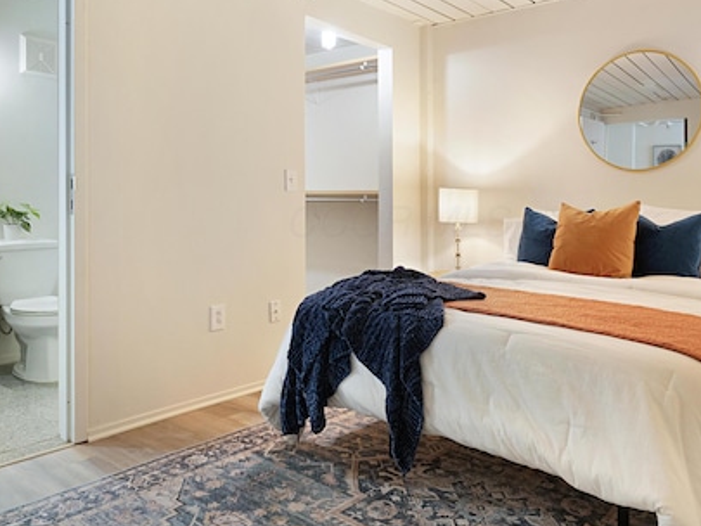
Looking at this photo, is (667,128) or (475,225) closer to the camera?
(667,128)

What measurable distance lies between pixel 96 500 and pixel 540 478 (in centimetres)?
154

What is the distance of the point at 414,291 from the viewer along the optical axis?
2319 mm

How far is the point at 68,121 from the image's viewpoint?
256 cm

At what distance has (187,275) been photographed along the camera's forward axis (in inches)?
120

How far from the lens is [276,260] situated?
3.47m

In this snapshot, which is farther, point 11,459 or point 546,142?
point 546,142

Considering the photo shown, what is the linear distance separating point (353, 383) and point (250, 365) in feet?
4.16

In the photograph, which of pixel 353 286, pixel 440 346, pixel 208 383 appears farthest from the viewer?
pixel 208 383

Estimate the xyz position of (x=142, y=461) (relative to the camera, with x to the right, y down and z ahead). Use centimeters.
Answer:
(-79, 76, 249)

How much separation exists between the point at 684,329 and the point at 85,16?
8.41 ft

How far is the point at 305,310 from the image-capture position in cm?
243

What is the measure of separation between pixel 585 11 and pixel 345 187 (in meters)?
2.37

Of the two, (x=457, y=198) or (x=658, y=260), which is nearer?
(x=658, y=260)

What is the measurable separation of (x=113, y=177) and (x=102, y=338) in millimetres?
694

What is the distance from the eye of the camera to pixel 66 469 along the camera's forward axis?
2.43 meters

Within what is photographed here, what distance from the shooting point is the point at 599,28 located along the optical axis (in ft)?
11.5

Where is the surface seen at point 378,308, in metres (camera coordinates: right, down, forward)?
(0.10, 0.16, 2.20)

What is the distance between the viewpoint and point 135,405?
9.47 ft

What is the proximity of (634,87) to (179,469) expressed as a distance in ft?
10.2

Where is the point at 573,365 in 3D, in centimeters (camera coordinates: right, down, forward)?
(64, 29, 171)

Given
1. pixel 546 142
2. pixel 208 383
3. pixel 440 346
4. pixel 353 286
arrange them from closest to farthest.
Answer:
pixel 440 346 < pixel 353 286 < pixel 208 383 < pixel 546 142

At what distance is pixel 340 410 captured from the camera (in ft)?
9.88
